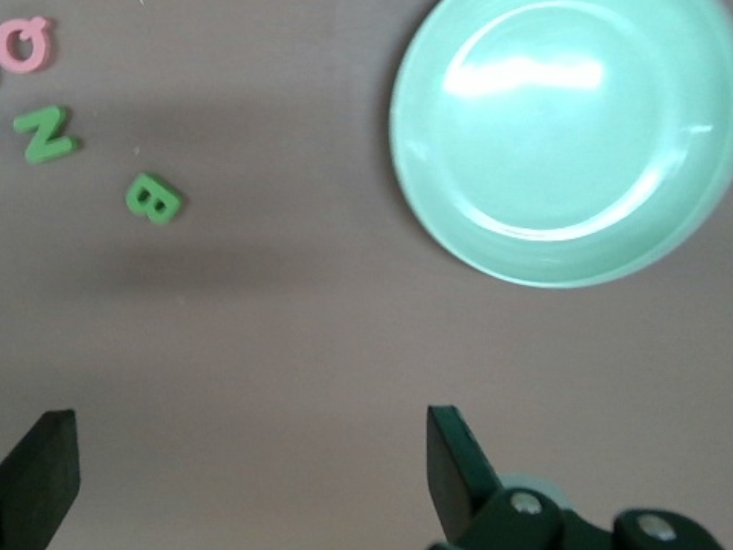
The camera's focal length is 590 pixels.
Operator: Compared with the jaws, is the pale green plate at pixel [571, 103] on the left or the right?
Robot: right
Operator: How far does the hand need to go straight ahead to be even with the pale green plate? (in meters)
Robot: 0.199 m
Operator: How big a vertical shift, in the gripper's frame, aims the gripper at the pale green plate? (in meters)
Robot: up by 0.096 m
